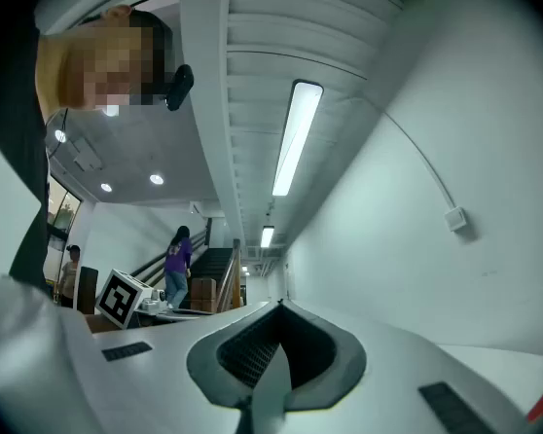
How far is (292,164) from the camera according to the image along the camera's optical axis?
4.349 ft

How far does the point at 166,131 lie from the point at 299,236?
9.182ft

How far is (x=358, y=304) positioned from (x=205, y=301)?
125.2 cm

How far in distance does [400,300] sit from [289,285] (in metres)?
3.08

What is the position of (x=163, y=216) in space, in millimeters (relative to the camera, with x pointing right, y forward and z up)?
(-2183, 2639, 40)

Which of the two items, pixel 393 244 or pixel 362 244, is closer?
pixel 393 244

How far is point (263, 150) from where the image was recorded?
1.59 m

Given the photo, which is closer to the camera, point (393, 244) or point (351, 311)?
point (393, 244)

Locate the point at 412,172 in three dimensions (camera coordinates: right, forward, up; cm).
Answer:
(80.2, 62.6, 27.4)

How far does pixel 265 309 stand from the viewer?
0.09m

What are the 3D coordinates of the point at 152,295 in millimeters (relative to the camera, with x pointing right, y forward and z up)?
(-198, 185, -124)

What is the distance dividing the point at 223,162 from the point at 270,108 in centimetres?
67.5

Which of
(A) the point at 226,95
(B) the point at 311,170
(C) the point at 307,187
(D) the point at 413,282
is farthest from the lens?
(C) the point at 307,187

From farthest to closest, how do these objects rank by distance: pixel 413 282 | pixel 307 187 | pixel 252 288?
pixel 252 288 → pixel 307 187 → pixel 413 282

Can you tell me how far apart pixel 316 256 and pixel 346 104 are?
1.86m

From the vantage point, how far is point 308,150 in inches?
63.03

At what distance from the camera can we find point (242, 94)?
1060 millimetres

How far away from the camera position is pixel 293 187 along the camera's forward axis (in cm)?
219.2

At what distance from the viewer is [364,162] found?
1050 millimetres

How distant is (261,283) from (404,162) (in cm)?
408.7

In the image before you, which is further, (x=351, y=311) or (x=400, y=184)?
(x=351, y=311)

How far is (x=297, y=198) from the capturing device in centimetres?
244.1

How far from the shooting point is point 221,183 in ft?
5.55
